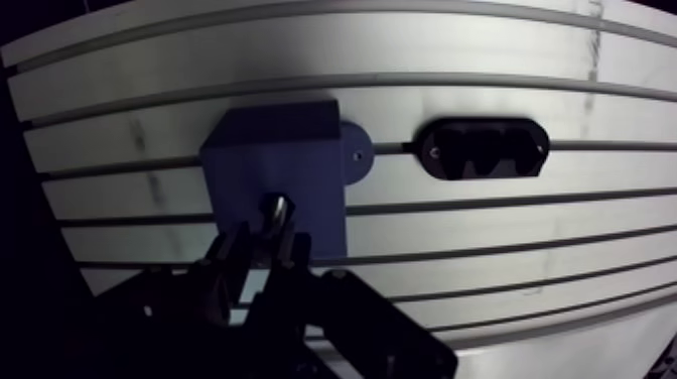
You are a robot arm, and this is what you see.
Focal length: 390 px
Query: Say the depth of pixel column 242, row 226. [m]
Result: 0.168 m
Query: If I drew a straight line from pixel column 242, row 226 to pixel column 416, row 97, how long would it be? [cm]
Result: 15.0 cm
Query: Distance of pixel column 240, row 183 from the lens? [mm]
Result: 202 mm
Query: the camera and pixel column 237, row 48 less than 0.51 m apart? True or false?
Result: true
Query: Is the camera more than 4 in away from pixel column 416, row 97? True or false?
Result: true
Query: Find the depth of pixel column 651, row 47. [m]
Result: 0.219 m
